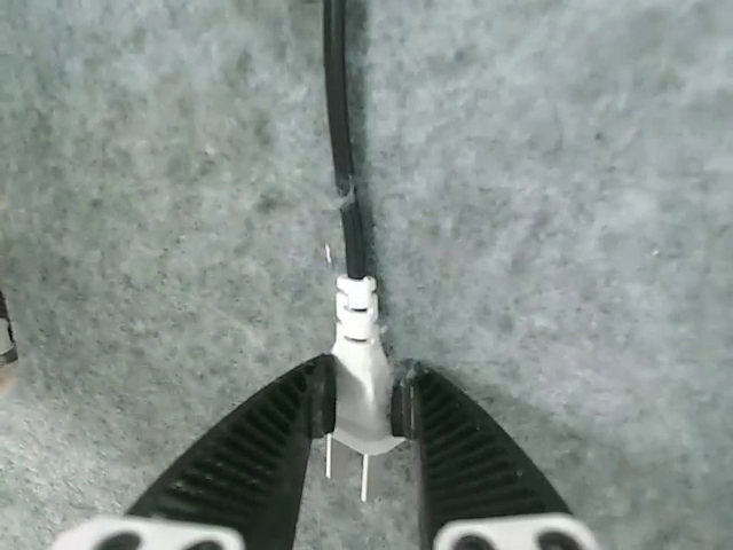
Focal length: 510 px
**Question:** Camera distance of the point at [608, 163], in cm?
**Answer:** Around 9.4 centimetres

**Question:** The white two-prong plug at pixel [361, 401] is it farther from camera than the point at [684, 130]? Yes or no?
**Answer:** Yes

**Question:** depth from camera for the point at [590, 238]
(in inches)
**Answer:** Around 3.9 inches

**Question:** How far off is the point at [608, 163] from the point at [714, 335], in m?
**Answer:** Around 0.040 metres

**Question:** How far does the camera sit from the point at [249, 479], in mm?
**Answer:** Around 85 millimetres

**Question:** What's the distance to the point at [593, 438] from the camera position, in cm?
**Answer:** Around 11.6 centimetres

